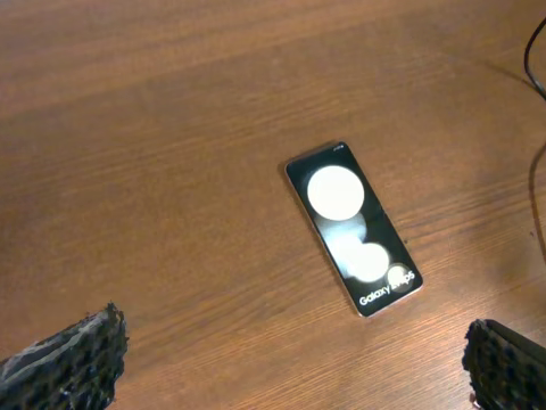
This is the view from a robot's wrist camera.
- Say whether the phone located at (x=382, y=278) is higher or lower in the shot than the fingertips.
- Higher
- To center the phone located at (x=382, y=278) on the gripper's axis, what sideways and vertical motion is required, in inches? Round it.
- Right 3 inches and down 6 inches
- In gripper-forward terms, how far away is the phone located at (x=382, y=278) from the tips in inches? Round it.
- Approximately 8 inches
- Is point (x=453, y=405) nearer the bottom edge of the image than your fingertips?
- Yes
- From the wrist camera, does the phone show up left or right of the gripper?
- Right
